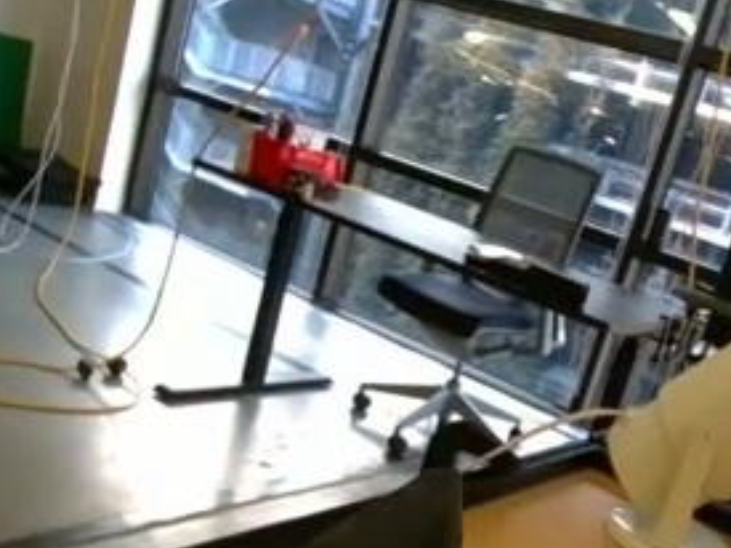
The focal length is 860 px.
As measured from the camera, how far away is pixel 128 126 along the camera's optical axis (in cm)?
547.1

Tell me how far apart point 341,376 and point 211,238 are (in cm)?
169.5

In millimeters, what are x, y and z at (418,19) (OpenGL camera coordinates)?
(285, 1262, -4477)

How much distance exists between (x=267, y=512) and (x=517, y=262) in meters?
0.975

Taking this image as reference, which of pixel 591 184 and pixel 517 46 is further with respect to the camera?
pixel 517 46

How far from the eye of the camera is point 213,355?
3.586 m

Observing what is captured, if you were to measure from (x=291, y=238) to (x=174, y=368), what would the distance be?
2.177 feet

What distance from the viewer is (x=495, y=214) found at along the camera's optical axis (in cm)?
343.4

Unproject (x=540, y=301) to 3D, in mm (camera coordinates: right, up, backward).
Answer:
(442, -68, -2146)

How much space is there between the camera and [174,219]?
5.375 metres

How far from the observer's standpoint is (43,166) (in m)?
5.392

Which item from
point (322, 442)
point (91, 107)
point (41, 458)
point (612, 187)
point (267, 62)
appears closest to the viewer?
point (41, 458)

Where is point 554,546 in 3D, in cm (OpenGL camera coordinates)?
(13.6, -19.9, -60.4)

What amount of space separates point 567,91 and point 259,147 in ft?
5.602

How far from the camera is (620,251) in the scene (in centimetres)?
365.5

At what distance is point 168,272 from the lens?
461.0 centimetres

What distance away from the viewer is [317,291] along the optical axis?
473.4 centimetres

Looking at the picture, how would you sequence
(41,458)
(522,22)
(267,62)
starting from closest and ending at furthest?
(41,458) < (522,22) < (267,62)

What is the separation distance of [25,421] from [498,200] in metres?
1.822

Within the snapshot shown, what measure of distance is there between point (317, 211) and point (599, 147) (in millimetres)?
1726

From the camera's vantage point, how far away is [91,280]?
13.697ft

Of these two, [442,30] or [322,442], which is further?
[442,30]

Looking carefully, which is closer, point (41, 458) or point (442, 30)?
point (41, 458)
